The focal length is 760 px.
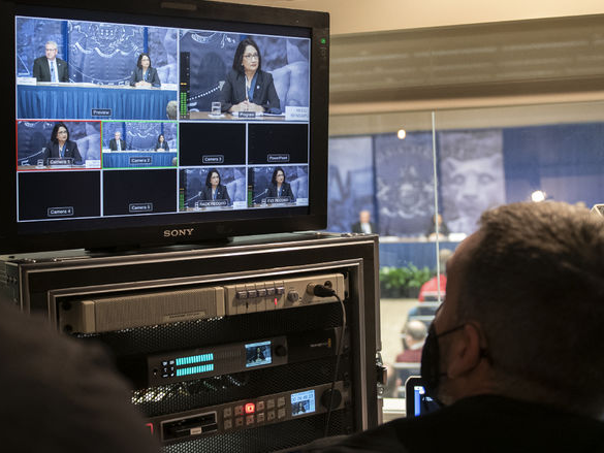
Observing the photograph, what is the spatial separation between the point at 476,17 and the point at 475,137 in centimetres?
75

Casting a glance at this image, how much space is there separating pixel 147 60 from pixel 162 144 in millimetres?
228

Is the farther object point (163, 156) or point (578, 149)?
point (578, 149)

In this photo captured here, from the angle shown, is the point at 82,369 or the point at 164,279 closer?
the point at 82,369

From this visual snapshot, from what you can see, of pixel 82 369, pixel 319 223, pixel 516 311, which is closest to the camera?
pixel 82 369

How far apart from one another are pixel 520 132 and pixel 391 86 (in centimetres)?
77

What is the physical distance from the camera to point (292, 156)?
2296mm

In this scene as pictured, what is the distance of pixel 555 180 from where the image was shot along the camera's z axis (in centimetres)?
388

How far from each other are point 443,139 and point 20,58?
257cm

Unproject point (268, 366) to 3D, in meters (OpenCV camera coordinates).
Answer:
(-0.09, 0.40, 2.15)

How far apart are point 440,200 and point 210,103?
215cm

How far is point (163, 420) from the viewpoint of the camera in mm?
1971

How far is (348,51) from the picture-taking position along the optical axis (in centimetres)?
363

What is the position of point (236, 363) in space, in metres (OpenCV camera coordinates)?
(-0.18, 0.38, 2.08)

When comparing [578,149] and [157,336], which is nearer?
[157,336]

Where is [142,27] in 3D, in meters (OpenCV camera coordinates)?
(-0.42, -0.53, 1.99)

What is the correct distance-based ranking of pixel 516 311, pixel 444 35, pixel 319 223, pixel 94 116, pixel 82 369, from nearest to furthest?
pixel 82 369 → pixel 516 311 → pixel 94 116 → pixel 319 223 → pixel 444 35

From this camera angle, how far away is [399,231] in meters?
4.06

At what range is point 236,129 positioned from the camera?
2.17m

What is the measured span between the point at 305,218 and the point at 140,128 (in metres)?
0.61

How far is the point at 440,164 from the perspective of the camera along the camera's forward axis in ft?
13.1

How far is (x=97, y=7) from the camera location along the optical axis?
75.5 inches

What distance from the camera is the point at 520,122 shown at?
3.91m
